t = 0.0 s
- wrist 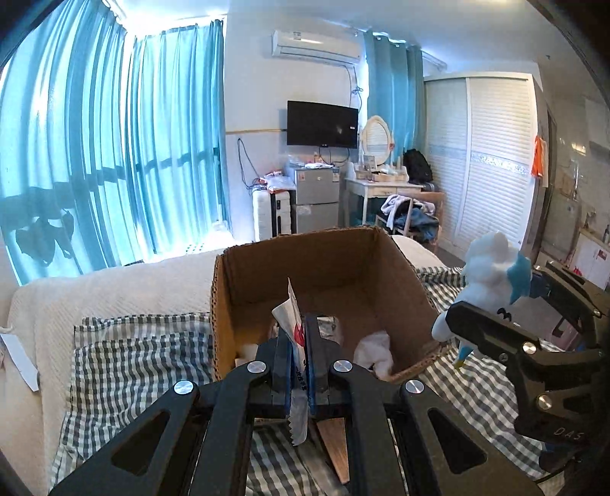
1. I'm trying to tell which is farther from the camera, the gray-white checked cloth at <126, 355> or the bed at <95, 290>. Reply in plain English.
That's the bed.
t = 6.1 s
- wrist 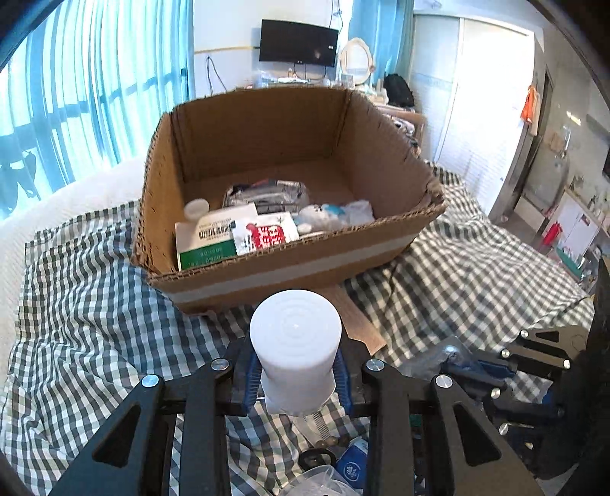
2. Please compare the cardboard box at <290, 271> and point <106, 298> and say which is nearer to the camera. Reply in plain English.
It looks like the cardboard box at <290, 271> is nearer.
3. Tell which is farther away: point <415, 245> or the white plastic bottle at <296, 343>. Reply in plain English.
Farther: point <415, 245>
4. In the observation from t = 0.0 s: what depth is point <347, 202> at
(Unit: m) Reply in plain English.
Looks like 2.2 m.
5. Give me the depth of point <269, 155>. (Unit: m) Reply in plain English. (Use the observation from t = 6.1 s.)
It's roughly 0.3 m from the lens.
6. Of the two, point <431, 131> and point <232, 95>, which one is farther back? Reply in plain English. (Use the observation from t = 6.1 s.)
Point <431, 131>, it's more distant.
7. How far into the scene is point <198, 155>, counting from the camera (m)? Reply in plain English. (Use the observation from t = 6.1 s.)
It's roughly 0.3 m from the lens.
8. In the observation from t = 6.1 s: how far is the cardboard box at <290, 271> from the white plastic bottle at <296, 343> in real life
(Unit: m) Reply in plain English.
About 0.1 m, straight-line.
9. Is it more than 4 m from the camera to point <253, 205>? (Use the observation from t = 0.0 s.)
no
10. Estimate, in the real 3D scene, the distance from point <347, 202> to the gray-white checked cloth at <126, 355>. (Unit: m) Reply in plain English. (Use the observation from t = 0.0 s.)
2.2 m
